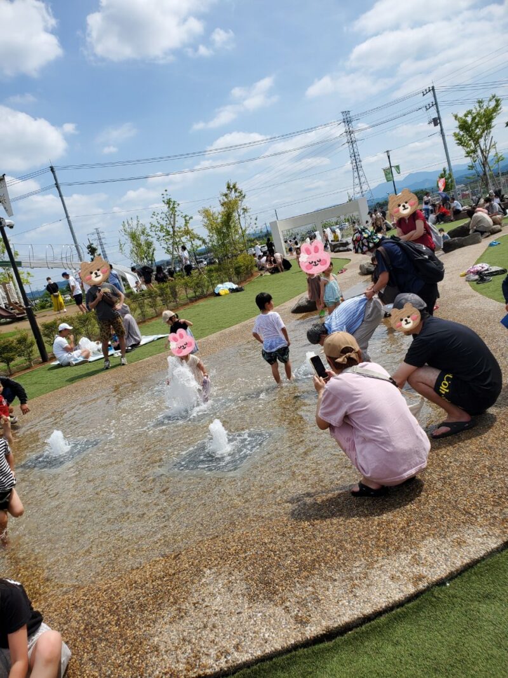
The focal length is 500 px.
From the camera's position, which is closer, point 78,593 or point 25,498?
point 78,593

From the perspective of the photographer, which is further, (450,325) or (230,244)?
(230,244)

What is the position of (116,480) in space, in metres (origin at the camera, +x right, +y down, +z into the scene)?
(-1.55, 1.59, 5.64)

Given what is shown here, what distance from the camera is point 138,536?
164 inches

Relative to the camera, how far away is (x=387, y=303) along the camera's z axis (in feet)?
20.2

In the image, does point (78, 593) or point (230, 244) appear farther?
point (230, 244)

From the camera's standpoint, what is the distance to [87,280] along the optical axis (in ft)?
33.6

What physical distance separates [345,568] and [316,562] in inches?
7.7

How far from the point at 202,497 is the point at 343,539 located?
1766mm

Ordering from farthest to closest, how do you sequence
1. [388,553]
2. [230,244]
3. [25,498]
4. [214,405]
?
1. [230,244]
2. [214,405]
3. [25,498]
4. [388,553]

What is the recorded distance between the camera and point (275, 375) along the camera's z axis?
763 cm

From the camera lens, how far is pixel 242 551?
11.0 ft

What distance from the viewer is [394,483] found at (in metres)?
3.43

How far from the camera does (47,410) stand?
10164 millimetres

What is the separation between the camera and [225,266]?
2688cm

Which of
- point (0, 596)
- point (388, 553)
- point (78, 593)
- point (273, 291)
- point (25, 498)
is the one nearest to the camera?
point (0, 596)

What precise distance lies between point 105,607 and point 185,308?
19.4 m

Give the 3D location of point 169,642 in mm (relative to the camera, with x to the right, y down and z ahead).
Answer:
(-460, 1647, 2723)

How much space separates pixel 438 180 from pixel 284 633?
96.3 ft

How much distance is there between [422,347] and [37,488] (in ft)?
15.6

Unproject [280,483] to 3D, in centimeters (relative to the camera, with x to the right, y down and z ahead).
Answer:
(24, 128, 445)

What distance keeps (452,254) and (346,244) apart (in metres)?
19.1

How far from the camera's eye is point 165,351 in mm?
13219
